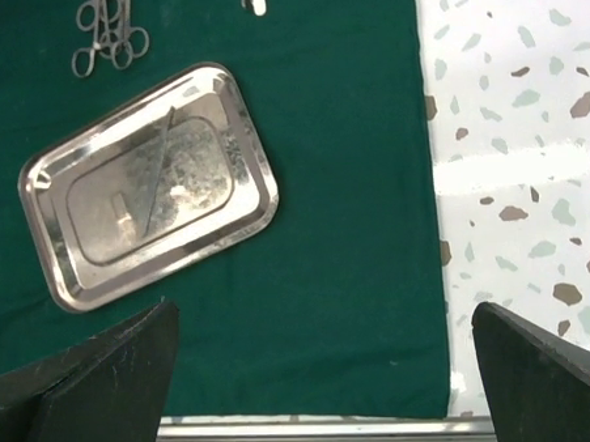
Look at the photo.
point <71, 302> depth estimate: 501 mm
which farther point <318, 330> vs point <8, 204>: Point <8, 204>
point <77, 301> camera range: 500 mm
Euclidean distance point <77, 301> to point <89, 62>: 232 mm
point <136, 178> distance from viewpoint: 494 mm
